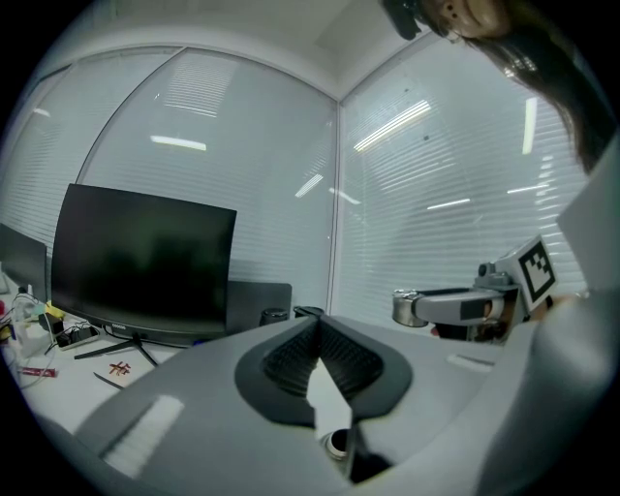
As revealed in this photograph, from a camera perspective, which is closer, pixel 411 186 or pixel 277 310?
pixel 277 310

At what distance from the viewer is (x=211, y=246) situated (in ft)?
1.12

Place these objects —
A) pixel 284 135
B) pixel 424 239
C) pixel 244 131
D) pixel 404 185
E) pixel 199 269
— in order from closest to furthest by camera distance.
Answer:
pixel 199 269
pixel 424 239
pixel 404 185
pixel 244 131
pixel 284 135

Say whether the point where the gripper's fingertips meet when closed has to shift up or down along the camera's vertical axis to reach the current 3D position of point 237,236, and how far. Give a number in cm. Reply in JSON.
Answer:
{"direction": "up", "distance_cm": 8.5}

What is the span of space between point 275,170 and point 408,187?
1.798ft

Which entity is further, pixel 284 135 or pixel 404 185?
pixel 284 135

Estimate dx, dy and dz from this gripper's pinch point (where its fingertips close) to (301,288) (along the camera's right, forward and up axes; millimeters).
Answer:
(-51, 533, -141)

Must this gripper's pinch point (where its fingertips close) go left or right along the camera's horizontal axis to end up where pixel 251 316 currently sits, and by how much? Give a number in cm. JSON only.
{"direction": "left", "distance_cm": 21.7}

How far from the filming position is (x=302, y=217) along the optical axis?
0.67m

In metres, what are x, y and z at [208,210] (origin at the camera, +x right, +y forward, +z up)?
(-0.279, 0.345, 0.094)

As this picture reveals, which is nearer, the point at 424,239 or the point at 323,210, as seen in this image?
the point at 424,239

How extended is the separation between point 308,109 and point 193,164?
771 millimetres

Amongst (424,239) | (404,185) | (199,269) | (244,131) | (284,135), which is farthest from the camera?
(284,135)

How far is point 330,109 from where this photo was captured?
0.85m

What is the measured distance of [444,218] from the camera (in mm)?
333

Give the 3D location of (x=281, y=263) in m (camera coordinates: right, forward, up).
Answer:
(-0.125, 0.603, -0.075)

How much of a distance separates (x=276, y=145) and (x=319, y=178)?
0.27 meters

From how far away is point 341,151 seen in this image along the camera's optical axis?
794 millimetres

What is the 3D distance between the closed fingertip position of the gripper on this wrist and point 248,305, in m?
0.44

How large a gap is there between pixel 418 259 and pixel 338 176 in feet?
2.00

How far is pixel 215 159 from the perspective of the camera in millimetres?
475

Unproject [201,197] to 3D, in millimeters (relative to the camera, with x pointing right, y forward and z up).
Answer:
(-404, 448, 177)

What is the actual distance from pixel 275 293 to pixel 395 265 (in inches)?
17.29

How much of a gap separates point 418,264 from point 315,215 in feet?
1.61

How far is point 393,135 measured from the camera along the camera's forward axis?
19.02 inches

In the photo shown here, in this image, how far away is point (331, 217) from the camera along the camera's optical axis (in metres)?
0.76

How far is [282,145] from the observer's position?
2.076 feet
